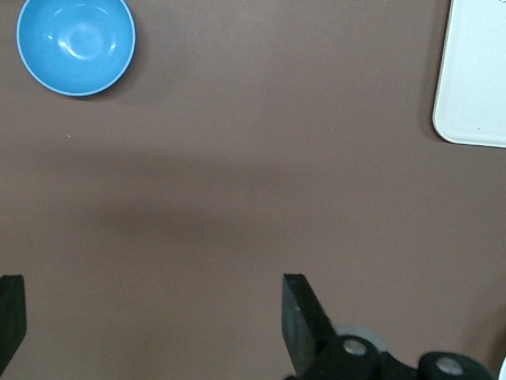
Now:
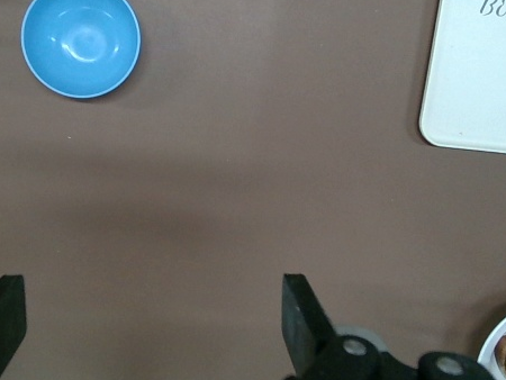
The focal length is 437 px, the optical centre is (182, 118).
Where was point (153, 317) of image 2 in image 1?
[156, 318]
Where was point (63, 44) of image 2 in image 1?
[60, 42]
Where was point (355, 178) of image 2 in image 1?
[365, 176]
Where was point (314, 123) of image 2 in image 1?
[319, 119]
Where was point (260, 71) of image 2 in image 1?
[262, 66]
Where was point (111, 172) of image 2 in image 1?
[111, 171]
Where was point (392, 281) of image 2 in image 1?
[406, 285]
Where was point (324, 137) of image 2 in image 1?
[330, 134]
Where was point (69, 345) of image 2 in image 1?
[72, 344]
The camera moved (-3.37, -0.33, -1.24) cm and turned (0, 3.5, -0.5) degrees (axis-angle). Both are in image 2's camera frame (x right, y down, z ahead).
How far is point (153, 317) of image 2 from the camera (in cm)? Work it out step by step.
Match in image 1: (156, 318)
Lens distortion: small
With the camera's turn undone = (156, 318) rotated by (0, -3.5, 0.5) degrees = (127, 319)
Parallax in x = 127 - 153 = -26 px
Pixels from centre = 127 - 182 = -55 px
Depth = (focal length × move right - pixels from centre × move ahead) / parallax = (437 × (-3.37) - (-55) × (-1.24)) / (-26) = (-1472.69 - 68.2) / (-26) = -1540.89 / (-26) = 59.3 cm
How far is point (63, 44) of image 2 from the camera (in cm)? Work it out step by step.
Match in image 1: (60, 42)
Lens distortion: small
With the camera's turn undone = (60, 42) rotated by (0, -3.5, 0.5) degrees = (31, 39)
Parallax in x = 31 - 63 = -32 px
Pixels from centre = 31 - 182 = -151 px
Depth = (focal length × move right - pixels from centre × move ahead) / parallax = (437 × (-3.37) - (-151) × (-1.24)) / (-32) = (-1472.69 - 187.24) / (-32) = -1659.93 / (-32) = 51.9 cm
